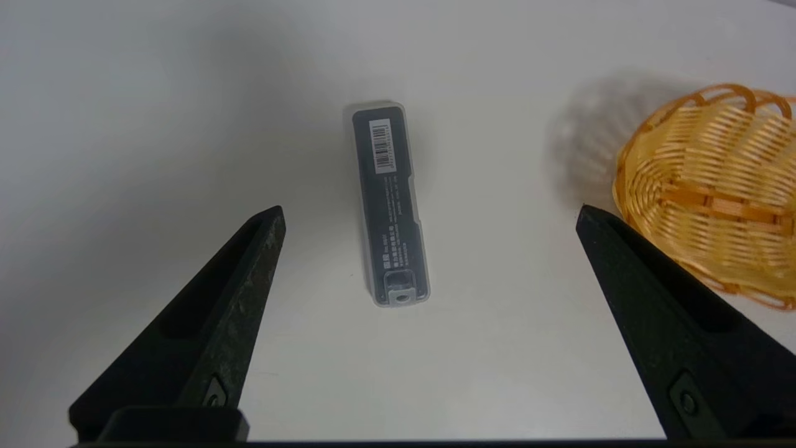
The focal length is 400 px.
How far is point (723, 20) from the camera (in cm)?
28.5
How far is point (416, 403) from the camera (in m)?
0.260
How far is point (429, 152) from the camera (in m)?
0.272
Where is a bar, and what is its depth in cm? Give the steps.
Location: (392, 206)
Edges: (361, 207), (415, 199)
Apparent span = √((415 − 361)² + (207 − 199)²) = 55 px
Physical span ≈ 3.4 cm
Distance from the camera = focal length × physical span / apparent span = 400 × 3.4 / 55 = 24.7 cm
